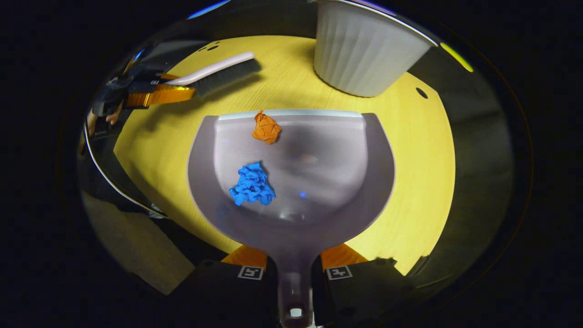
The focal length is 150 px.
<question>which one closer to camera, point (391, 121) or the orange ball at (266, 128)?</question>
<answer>orange ball at (266, 128)</answer>
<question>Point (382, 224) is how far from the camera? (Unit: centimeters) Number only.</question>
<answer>19.4</answer>
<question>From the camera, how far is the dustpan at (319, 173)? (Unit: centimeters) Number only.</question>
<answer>15.4</answer>
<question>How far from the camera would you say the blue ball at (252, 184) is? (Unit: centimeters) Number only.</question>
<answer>14.8</answer>
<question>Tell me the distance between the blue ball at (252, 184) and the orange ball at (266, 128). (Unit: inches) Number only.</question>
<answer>2.8</answer>
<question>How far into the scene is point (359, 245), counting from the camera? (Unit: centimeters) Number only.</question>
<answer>18.9</answer>
